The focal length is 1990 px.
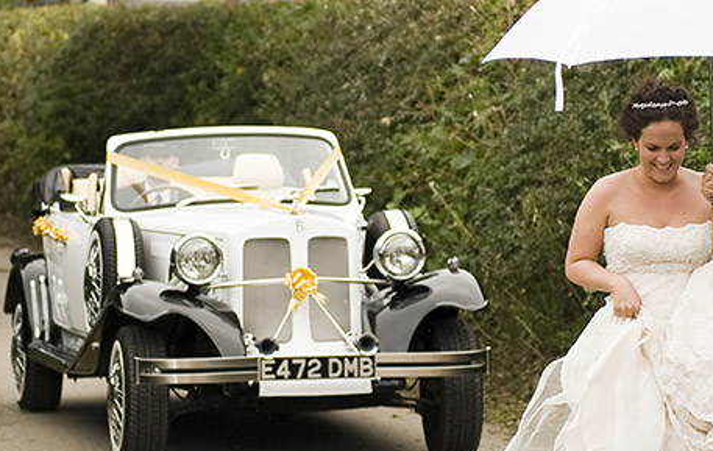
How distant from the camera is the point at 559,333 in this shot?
13.4 m

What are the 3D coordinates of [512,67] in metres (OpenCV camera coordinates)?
(1.15, -1.16, 14.69)

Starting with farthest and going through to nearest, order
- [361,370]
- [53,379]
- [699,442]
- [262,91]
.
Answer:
[262,91], [53,379], [361,370], [699,442]

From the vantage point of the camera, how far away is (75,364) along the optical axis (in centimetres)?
1156

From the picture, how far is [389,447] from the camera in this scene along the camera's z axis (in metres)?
11.5

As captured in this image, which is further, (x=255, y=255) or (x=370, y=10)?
(x=370, y=10)

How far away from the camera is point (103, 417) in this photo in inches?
506

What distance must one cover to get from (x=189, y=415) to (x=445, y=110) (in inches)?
157

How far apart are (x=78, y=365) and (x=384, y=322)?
6.17 ft

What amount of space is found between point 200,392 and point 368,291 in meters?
1.22

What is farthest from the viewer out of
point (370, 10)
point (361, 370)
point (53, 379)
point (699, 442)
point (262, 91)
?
point (262, 91)

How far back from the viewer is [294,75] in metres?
19.6

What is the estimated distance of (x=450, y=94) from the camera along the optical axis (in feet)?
51.1

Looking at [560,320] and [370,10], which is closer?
[560,320]

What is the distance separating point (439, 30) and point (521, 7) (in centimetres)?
127

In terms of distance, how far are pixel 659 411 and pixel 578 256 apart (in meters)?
0.63

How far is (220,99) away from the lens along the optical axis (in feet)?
72.3

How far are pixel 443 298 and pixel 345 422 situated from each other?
184 centimetres

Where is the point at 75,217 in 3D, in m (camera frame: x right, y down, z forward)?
(-1.79, -0.05, 12.74)

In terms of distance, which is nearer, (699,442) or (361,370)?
(699,442)

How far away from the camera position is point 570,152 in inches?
528

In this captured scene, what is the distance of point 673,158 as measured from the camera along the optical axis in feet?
22.2

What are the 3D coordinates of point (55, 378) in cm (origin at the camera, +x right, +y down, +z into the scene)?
(-194, 98, 1279)
